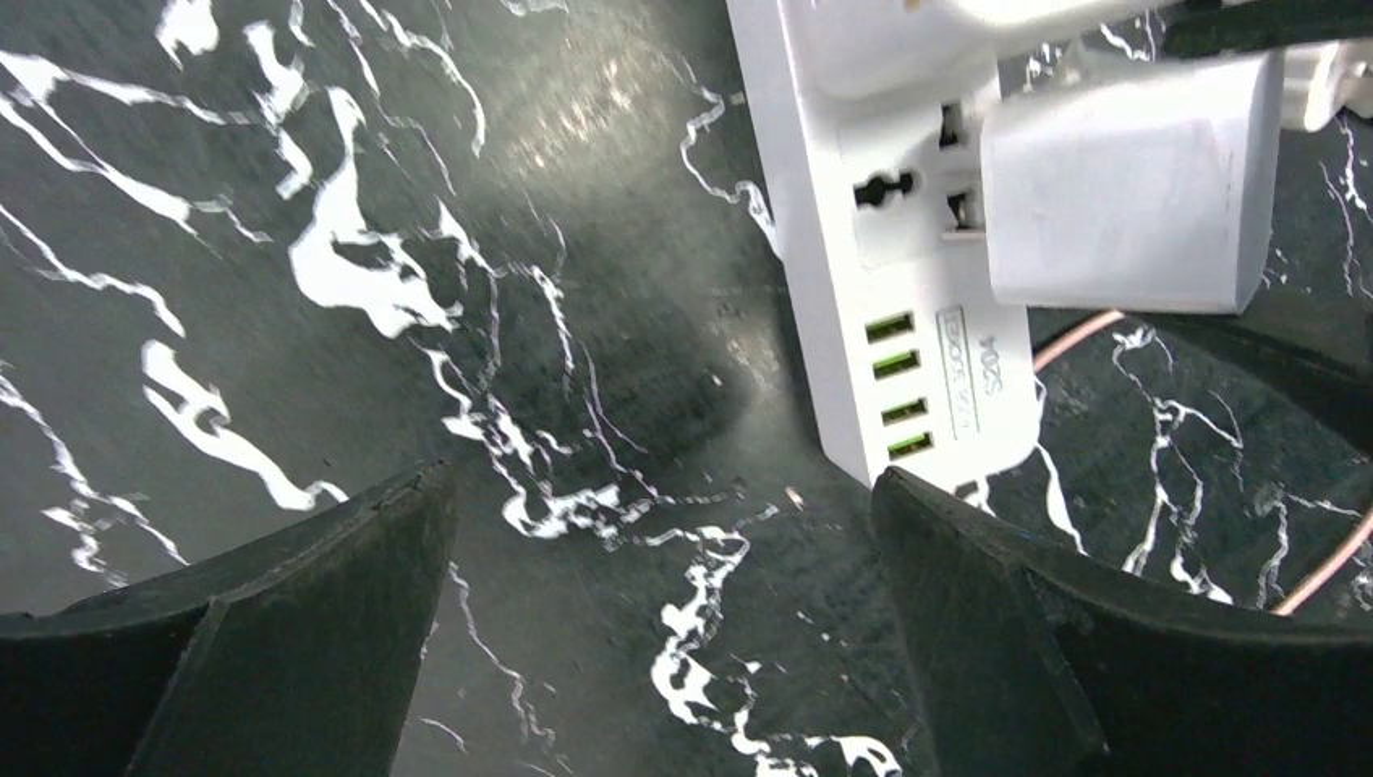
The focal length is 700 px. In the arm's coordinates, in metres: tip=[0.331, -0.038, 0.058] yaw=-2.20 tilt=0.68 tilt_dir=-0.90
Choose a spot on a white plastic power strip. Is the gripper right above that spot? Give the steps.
White plastic power strip: at (870, 72)
Where the gripper would land: (631, 423)
Gap right in the picture ~ 0.036 m
Gap up in the picture ~ 0.079 m
Picture right, in the arm's axes = (cos(yaw), sin(yaw)) = (cos(-2.20), sin(-2.20)) = (-0.589, -0.808)
Picture up, in the arm's axes = (-sin(yaw), cos(yaw)) = (0.808, -0.589)
Move = gap right * picture right + gap up * picture up = 0.036 * (-0.589, -0.808) + 0.079 * (0.808, -0.589) = (0.043, -0.076) m
Goal = tip + move = (0.331, -0.038) + (0.043, -0.076) = (0.374, -0.114) m
Length of the move = sqrt(0.043**2 + (-0.076)**2) = 0.087 m
Lined up (within 0.02 m)? 0.087 >= 0.02, so no
